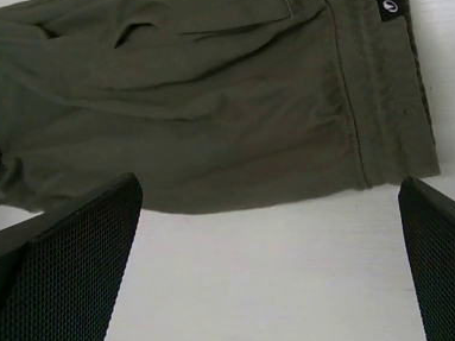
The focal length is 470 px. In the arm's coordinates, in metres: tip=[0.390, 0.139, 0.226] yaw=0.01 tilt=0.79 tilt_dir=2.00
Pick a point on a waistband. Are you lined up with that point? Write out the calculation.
Waistband: at (377, 89)
Going straight down, the gripper lands at: (387, 110)
Error right in the image ≈ -0.008 m
Error up in the image ≈ 0.014 m
Image right, in the arm's axes = (cos(yaw), sin(yaw)) = (cos(0.01), sin(0.01)) = (1.000, 0.010)
Image up, in the arm's axes = (-sin(yaw), cos(yaw)) = (-0.010, 1.000)
Move = error right × image right + error up × image up = -0.008 × (1.000, 0.010) + 0.014 × (-0.010, 1.000) = (-0.008, 0.014) m
Target = tip + move = (0.390, 0.139) + (-0.008, 0.014) = (0.382, 0.153) m
Length of the move = √((-0.008)² + 0.014²) = 0.016 m
Lined up (within 0.02 m)? 0.016 < 0.02, so yes
